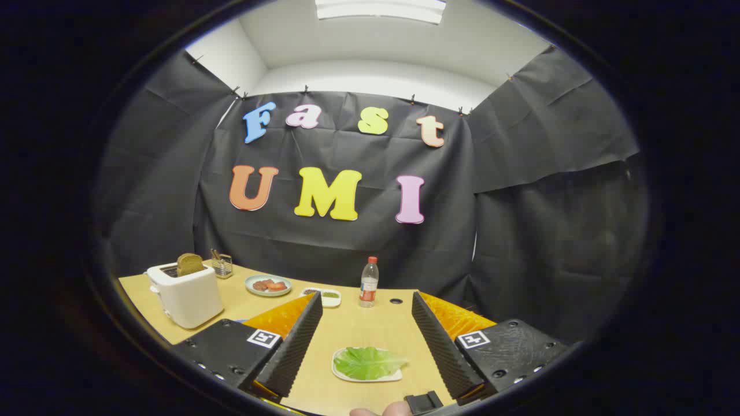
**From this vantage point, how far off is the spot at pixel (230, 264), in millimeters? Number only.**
647

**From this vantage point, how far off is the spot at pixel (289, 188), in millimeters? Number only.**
983

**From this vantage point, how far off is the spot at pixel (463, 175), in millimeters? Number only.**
1047

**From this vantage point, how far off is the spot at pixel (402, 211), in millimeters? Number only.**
1030

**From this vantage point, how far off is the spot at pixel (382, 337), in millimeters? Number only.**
413

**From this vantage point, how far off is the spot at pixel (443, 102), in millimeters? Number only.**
1101

